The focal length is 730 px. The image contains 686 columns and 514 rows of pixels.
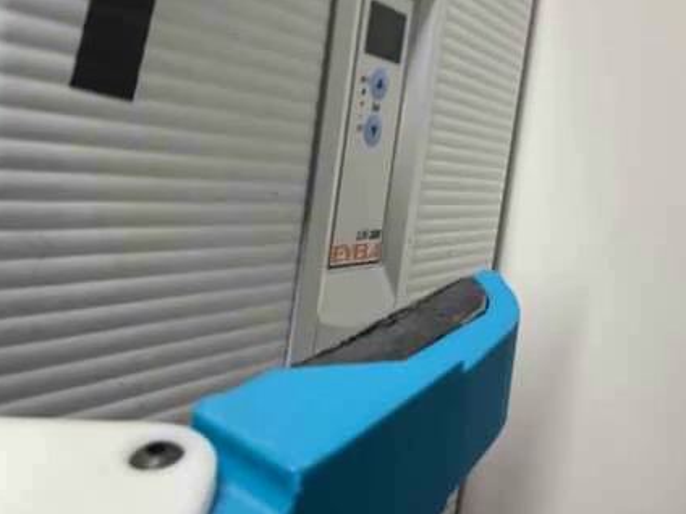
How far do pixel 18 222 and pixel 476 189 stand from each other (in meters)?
0.204

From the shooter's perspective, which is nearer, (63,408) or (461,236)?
(63,408)

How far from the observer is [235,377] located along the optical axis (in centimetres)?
23.1

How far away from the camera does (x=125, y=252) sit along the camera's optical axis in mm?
193

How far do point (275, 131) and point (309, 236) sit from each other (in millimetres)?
38

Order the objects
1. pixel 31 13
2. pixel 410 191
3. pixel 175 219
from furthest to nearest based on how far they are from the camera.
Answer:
pixel 410 191
pixel 175 219
pixel 31 13

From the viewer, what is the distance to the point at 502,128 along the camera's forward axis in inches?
13.03

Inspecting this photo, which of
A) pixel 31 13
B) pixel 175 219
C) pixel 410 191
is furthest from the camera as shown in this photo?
pixel 410 191

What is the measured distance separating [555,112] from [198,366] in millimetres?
209

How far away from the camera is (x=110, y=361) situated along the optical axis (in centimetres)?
19.7

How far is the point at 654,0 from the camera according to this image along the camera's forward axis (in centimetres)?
30.3

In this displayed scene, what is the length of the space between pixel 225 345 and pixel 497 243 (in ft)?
0.583

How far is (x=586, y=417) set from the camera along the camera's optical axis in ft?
1.081

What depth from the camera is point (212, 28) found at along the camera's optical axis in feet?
0.648

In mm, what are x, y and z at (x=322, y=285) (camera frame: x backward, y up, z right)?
(-253, -10, -7)

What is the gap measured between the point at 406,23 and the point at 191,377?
0.476 ft

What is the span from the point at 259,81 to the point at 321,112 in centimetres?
2.8

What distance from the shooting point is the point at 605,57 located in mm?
319

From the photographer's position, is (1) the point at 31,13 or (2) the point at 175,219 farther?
(2) the point at 175,219

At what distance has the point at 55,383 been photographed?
0.187m

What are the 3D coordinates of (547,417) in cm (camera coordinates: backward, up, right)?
(-34.2, -7.5, 9.5)

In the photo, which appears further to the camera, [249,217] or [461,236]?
[461,236]

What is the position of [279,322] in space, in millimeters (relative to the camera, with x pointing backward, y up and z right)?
(-240, -21, -21)
